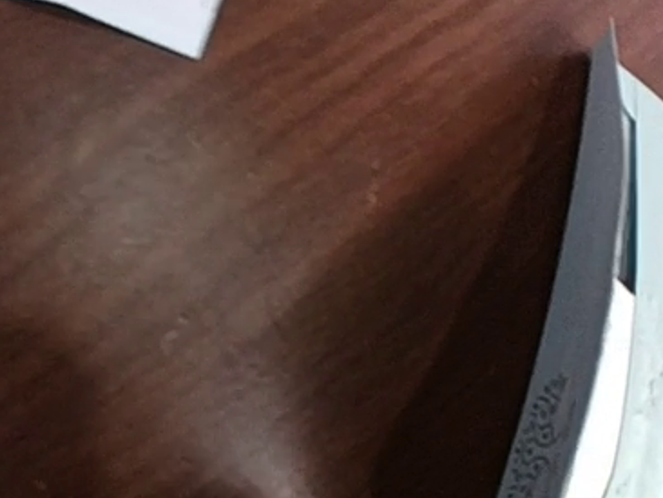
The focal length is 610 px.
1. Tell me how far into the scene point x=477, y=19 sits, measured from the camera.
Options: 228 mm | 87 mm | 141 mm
141 mm
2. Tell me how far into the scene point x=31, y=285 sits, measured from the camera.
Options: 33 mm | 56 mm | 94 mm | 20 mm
94 mm
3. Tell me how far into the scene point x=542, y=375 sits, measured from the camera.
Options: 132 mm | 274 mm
132 mm
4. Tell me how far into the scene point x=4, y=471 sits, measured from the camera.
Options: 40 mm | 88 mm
88 mm
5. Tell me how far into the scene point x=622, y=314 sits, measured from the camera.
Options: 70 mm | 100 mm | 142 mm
142 mm
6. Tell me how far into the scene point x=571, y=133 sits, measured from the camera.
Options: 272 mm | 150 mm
150 mm
